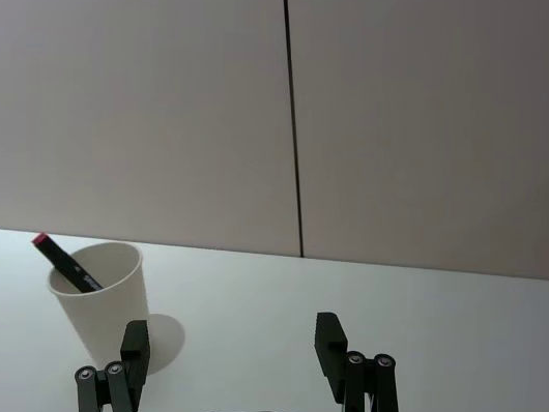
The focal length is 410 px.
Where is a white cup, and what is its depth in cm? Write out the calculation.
Location: (98, 315)
Endpoints: (71, 322), (143, 277)
Apparent size = √((143 - 71)² + (322 - 277)²) = 85 px
Actual size ≈ 8.2 cm
Depth = focal length · actual size / apparent size = 410 · 8.2 / 85 = 39.6 cm
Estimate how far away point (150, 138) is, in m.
0.557
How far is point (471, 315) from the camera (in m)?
0.463
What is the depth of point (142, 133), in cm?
55.6
